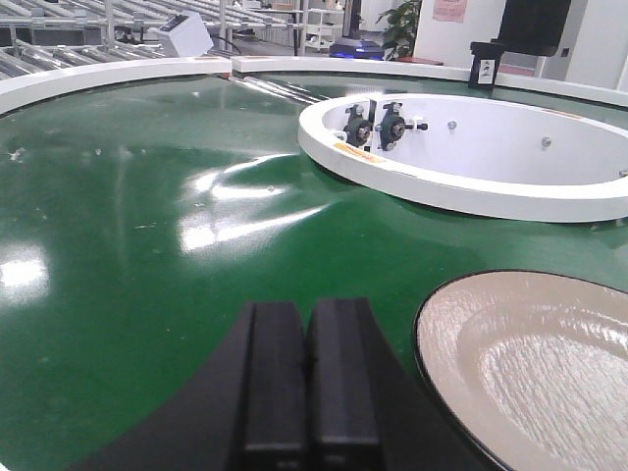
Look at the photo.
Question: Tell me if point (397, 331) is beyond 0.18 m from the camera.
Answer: yes

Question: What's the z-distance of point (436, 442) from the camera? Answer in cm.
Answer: 7.2 cm

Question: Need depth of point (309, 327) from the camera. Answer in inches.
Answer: 4.1 in

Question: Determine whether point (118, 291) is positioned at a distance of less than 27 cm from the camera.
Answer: no

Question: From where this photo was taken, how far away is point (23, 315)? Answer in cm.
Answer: 35.1 cm

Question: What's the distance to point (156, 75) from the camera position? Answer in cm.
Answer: 115.1 cm

